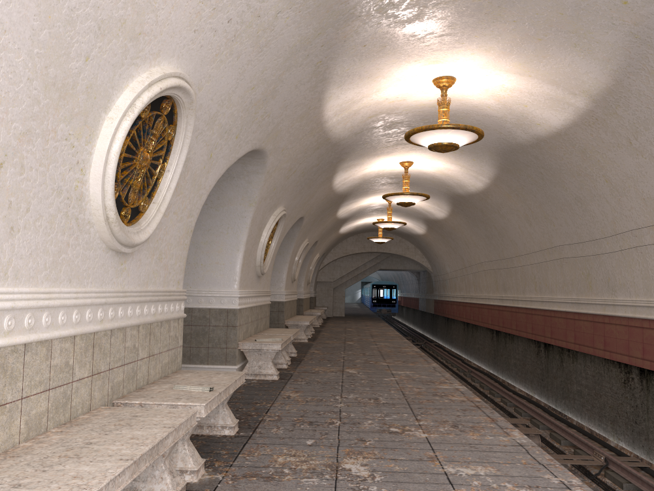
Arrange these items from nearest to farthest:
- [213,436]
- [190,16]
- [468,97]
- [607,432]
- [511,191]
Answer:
[190,16] → [213,436] → [468,97] → [607,432] → [511,191]

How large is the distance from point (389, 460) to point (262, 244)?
5336mm

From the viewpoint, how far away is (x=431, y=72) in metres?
7.24

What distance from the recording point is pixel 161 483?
330 cm

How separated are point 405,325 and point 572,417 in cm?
3014

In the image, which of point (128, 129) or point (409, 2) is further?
point (409, 2)

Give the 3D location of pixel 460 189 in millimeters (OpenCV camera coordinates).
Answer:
(3108, -1311, 13524)

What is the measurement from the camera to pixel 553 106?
24.5ft

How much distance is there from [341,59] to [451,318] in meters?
17.8

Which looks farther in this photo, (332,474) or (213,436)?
(213,436)

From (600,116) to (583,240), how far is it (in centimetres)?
317

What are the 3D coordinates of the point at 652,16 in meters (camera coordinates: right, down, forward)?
(2.81, -1.98, 5.02)

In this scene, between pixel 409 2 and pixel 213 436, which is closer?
pixel 213 436

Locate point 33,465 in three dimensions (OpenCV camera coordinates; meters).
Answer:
(-1.20, 0.90, 2.37)

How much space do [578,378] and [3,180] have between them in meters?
10.2

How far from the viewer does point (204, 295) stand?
8.05 meters

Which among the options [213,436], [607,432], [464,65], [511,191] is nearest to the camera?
[213,436]

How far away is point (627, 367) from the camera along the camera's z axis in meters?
8.60

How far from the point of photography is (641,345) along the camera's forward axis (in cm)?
801

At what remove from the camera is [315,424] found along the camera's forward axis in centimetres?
541

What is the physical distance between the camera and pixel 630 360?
27.2 feet

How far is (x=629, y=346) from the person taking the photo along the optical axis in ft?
27.4

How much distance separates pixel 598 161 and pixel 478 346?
11.4 metres
